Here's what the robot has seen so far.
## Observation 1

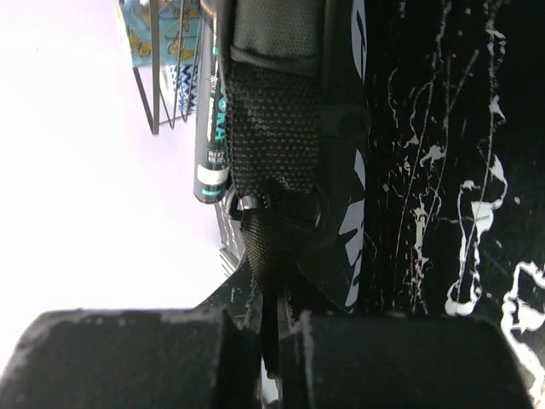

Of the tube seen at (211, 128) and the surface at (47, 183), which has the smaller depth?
The tube seen at (211, 128)
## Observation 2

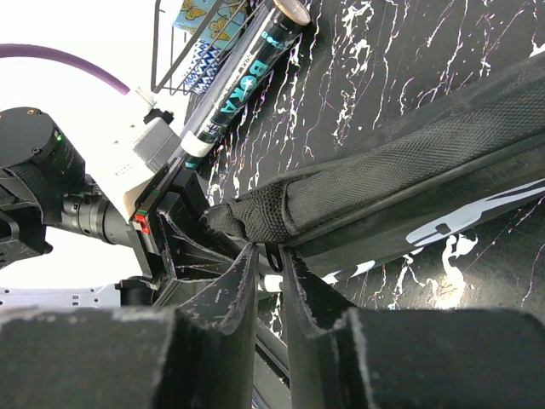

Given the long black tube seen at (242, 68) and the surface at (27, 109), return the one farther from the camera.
The long black tube seen at (242, 68)
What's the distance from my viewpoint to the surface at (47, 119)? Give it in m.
Roughly 0.239 m
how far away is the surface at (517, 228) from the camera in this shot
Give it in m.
Roughly 0.248 m
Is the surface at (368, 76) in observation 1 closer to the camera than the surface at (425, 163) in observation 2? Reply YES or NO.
NO
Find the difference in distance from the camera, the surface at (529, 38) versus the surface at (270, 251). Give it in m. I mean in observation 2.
Roughly 0.112 m
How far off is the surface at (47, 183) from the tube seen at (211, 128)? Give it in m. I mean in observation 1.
Roughly 0.451 m
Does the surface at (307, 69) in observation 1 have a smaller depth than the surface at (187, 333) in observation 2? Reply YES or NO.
NO
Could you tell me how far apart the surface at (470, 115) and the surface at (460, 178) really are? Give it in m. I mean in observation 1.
Roughly 0.038 m
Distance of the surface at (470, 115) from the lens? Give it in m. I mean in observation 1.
Roughly 0.188 m
